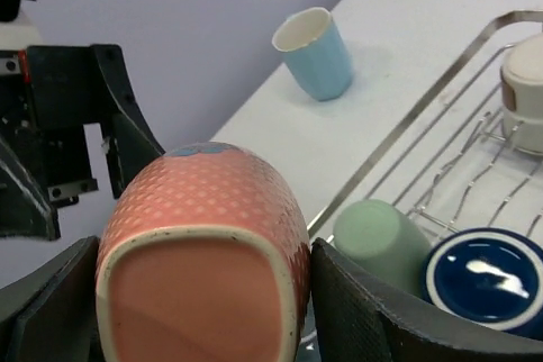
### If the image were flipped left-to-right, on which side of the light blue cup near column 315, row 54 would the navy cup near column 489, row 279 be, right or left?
left

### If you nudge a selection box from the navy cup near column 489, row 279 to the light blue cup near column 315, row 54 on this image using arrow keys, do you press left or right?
left

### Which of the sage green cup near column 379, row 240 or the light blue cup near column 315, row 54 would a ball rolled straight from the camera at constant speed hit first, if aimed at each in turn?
the sage green cup

